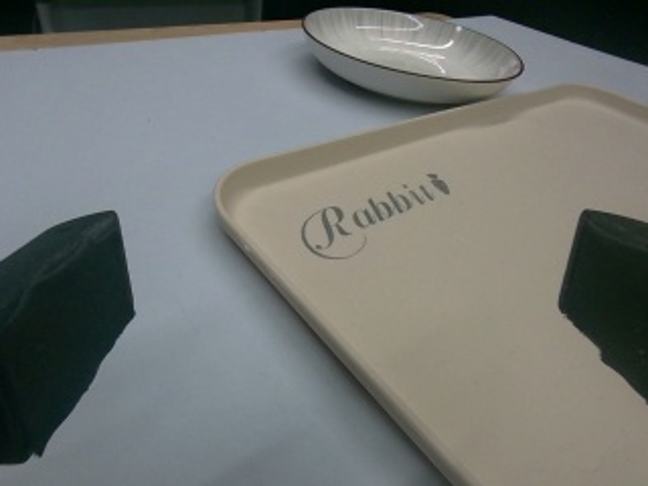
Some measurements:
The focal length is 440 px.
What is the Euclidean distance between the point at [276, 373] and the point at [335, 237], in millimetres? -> 73 mm
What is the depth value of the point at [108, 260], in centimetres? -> 7.3 cm
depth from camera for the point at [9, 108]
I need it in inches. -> 9.2 in
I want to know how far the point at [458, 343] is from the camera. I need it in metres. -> 0.156 m
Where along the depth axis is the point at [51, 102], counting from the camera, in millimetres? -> 247 mm
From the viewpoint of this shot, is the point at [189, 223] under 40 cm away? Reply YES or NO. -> YES
